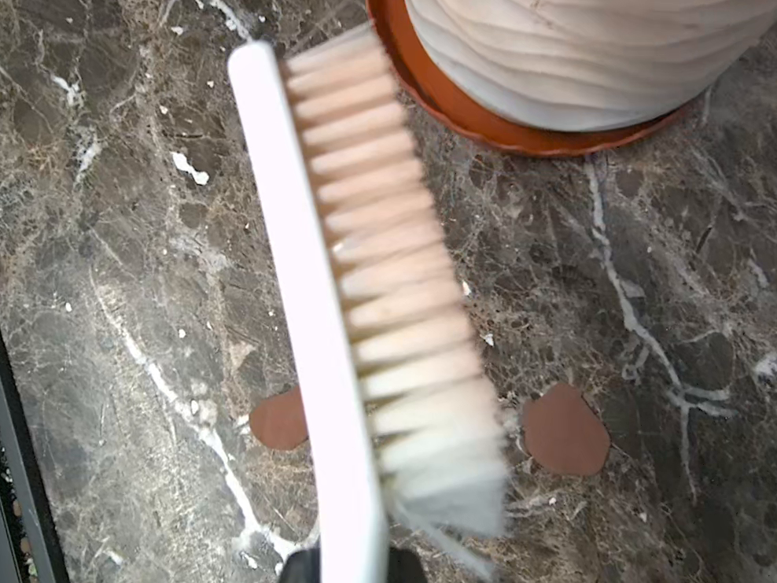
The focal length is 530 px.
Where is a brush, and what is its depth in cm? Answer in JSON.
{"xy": [402, 404], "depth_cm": 8.6}
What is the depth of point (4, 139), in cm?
34.4
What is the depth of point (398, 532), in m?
0.274
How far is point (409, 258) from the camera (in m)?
0.092
